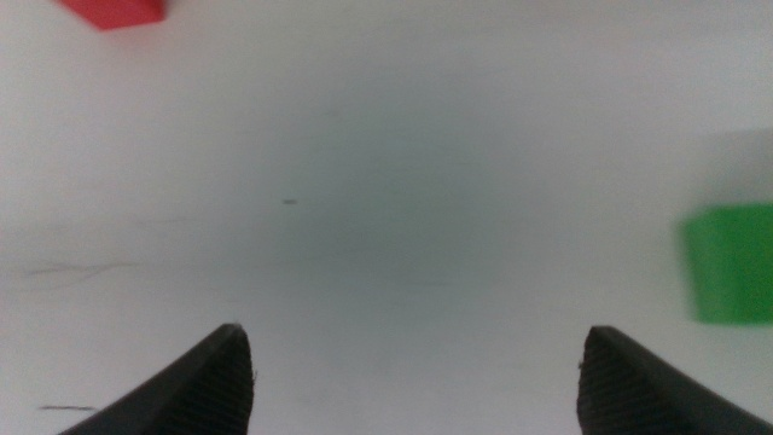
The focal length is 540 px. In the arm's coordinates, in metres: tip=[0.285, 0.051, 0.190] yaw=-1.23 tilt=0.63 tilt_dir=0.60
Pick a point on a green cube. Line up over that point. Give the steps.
Green cube: pixel (731, 262)
Spot straight below the gripper: (461, 366)
Offset right in the image ≈ 0.113 m
Offset up in the image ≈ 0.041 m
Image right, in the arm's axes = (cos(yaw), sin(yaw)) = (cos(-1.23), sin(-1.23)) = (0.334, -0.942)
Image up, in the arm's axes = (-sin(yaw), cos(yaw)) = (0.942, 0.334)
Move = offset right * image right + offset up * image up = 0.113 * (0.334, -0.942) + 0.041 * (0.942, 0.334) = (0.076, -0.093) m
New position = tip + move = (0.285, 0.051) + (0.076, -0.093) = (0.361, -0.042) m
Length of the move = sqrt(0.076^2 + (-0.093)^2) = 0.120 m
Lined up already (within 0.02 m)? 0.120 >= 0.02, so no
